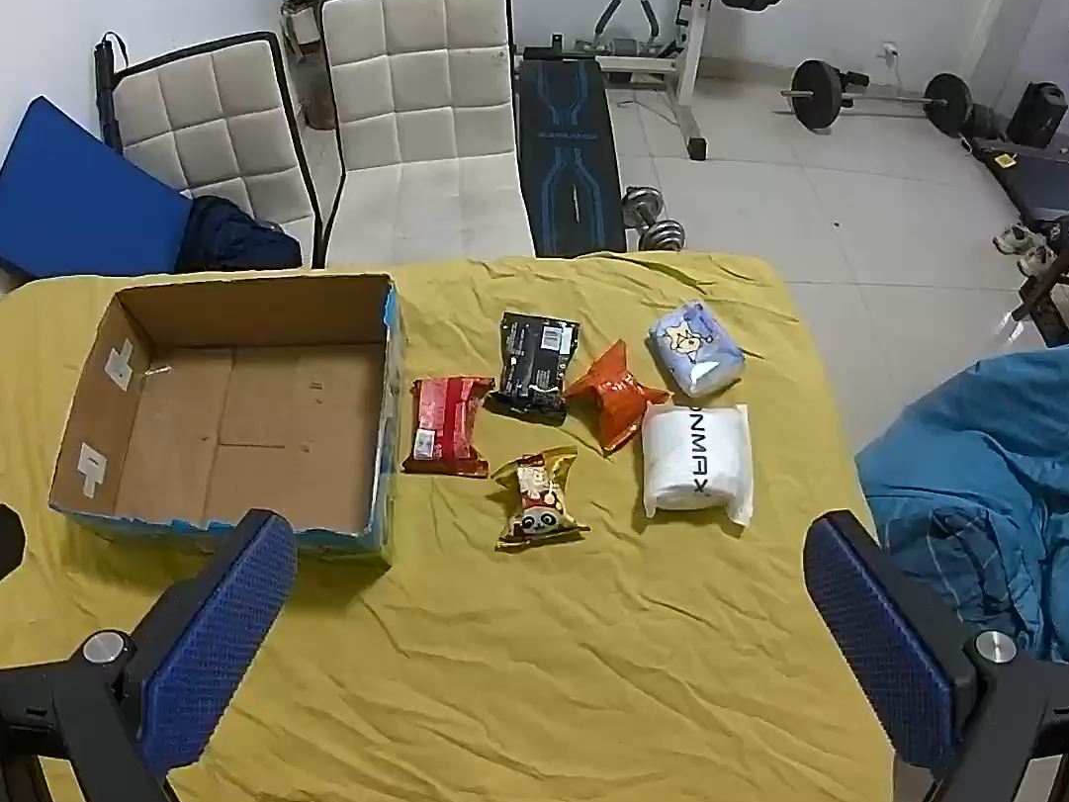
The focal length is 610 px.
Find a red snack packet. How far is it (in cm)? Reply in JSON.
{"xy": [622, 395], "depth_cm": 59.9}
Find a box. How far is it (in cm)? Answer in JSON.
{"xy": [221, 400], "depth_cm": 60.5}
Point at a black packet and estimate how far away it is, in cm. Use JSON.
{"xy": [540, 345], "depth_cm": 66.4}
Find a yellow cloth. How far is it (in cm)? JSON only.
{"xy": [628, 707], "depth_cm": 45.7}
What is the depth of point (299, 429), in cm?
59.2
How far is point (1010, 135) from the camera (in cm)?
240.8
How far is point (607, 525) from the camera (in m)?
0.56
